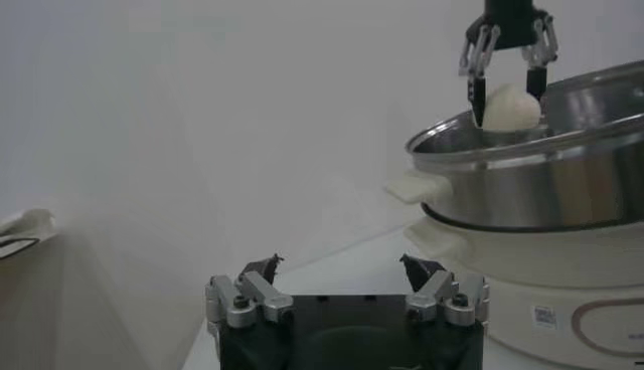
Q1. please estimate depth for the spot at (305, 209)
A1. Approximately 697 mm.

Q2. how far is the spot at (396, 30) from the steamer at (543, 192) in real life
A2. Approximately 497 mm.

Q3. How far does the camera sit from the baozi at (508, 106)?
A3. Approximately 375 mm.

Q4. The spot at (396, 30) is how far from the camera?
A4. Approximately 640 mm.

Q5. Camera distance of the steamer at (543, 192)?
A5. Approximately 250 mm.

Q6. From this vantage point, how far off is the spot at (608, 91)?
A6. Approximately 397 mm.

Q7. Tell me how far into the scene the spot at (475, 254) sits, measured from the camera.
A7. Approximately 315 mm.

